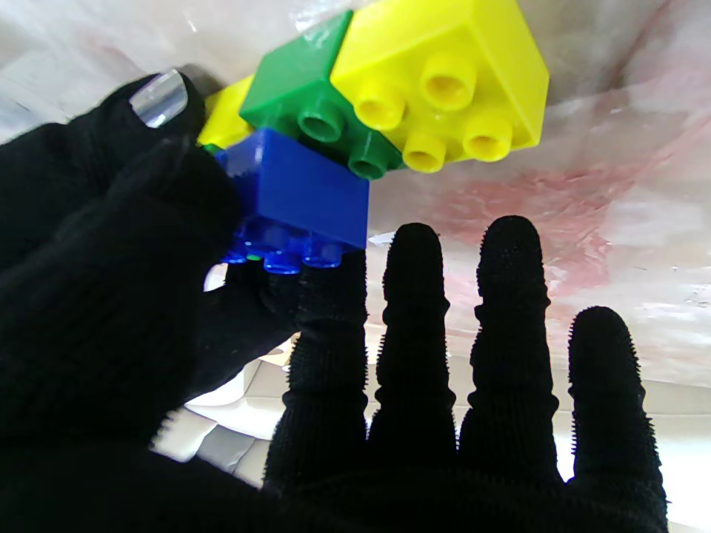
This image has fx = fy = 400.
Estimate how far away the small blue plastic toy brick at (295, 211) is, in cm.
9.8
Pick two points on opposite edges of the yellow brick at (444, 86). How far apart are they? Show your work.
True size ≈ 4.4 cm
Endpoints: (335, 86), (548, 86)
Size in the image = 548 − 335 = 213 px
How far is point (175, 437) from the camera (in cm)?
77.5
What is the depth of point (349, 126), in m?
0.091
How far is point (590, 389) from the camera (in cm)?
12.1
